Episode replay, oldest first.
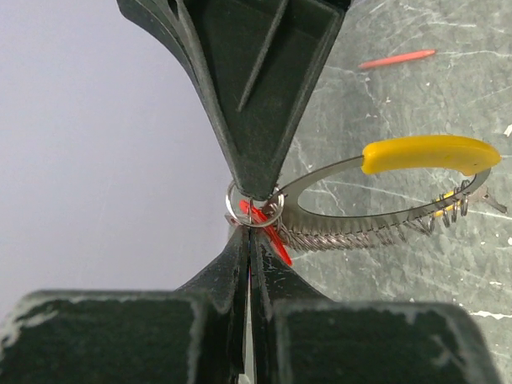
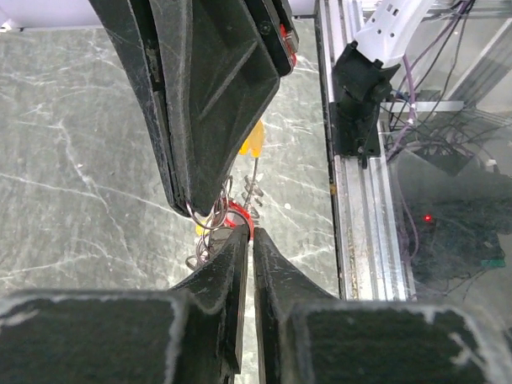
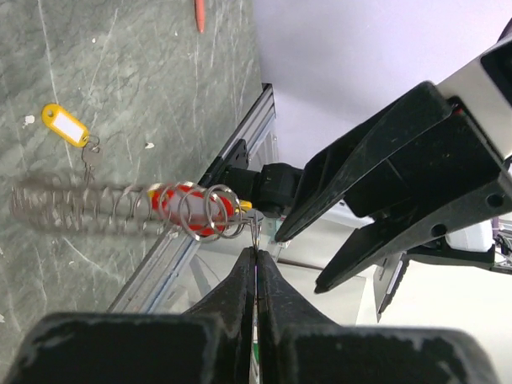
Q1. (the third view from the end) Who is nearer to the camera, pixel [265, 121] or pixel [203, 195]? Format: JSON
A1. {"result": "pixel [265, 121]"}

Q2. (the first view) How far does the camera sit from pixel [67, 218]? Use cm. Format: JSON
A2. {"result_cm": 60.6}

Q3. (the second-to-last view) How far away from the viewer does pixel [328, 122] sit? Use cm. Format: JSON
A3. {"result_cm": 60.8}

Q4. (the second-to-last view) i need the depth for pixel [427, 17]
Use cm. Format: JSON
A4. {"result_cm": 69.6}

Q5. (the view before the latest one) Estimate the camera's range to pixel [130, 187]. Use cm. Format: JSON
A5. {"result_cm": 58.0}

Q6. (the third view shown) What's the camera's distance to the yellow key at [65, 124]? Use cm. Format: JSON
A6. {"result_cm": 28.7}

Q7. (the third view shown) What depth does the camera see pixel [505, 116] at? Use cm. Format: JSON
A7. {"result_cm": 17.8}

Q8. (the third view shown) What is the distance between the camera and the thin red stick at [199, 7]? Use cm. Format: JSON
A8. {"result_cm": 43.7}

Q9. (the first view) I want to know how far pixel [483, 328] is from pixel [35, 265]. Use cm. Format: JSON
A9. {"result_cm": 67.2}

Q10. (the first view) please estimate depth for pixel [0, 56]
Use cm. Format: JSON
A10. {"result_cm": 57.2}

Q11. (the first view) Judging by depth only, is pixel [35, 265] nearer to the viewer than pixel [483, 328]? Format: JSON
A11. {"result": false}

